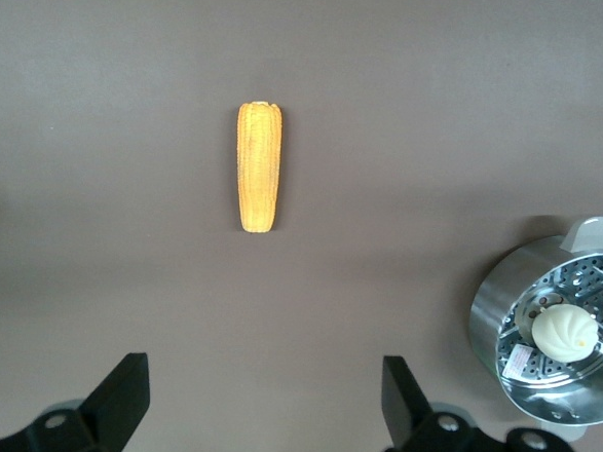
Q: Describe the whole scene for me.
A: A yellow ear of corn lies on a plain grey surface, seen from above. At the right edge is a round metal steamer-style container with a perforated base, holding a white swirled bun-like item. Two black gripper fingers show along the bottom edge.
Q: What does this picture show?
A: It's a top-down gripper view of a grey surface with a corn cob and a perforated metal pot holding a white bun-shaped item.
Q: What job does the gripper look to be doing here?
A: It looks like it's moving food items into the metal steamer, though nothing is gripped yet.
Q: the depth at the spot at <289, 57>, in inches? Answer in a sentence.
A: The distance from the camera to the spot at <289, 57> is 18.4 inches.
Q: I'd like the distance from the camera to the spot at <226, 11>. Use inches. Answer in a sentence.
A: Looking through the camera, the spot at <226, 11> is about 17.8 inches away.
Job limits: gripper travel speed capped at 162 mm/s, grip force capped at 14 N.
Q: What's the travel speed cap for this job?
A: The travel speed is capped at 162 mm/s.
Q: How much is the distance from the basket located at <555, 332> to the spot at <147, 278>, in inches? Answer in a sentence.
A: The actual distance between the basket located at <555, 332> and the spot at <147, 278> is close to 21.7 inches.
Q: Identify the one closer to the camera: the spot at <232, 3> or the basket located at <555, 332>. Answer in a sentence.
A: For the spot at <232, 3> versus the basket located at <555, 332>, closer to the camera is the spot at <232, 3>.
